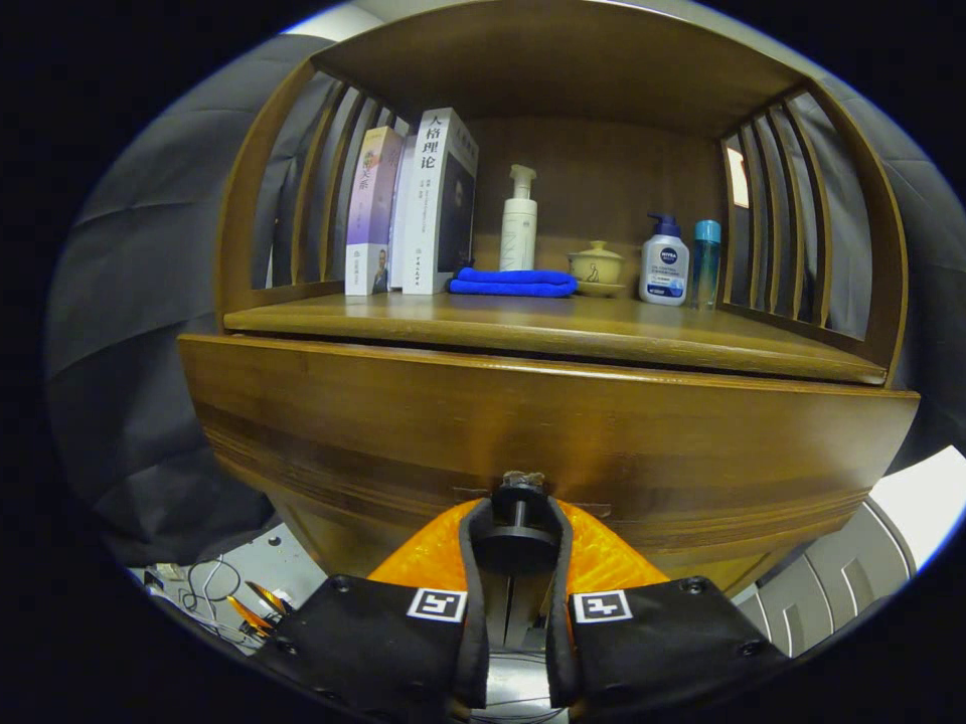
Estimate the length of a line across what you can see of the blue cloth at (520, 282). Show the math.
True span ≈ 13.2 cm
Endpoints: (451, 281), (577, 284)
Apparent span = sqrt((577 - 451)^2 + (284 - 281)^2) = 126 px
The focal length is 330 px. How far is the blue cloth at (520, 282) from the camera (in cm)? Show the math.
Distance = focal length * true span / apparent span = 330 * 13.2 / 126 = 34.6 cm
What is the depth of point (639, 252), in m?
0.45
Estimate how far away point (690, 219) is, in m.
0.41
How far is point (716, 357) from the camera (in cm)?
14.6
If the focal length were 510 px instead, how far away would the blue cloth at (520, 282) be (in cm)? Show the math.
Distance = focal length * true span / apparent span = 510 * 13.2 / 126 = 53.4 cm
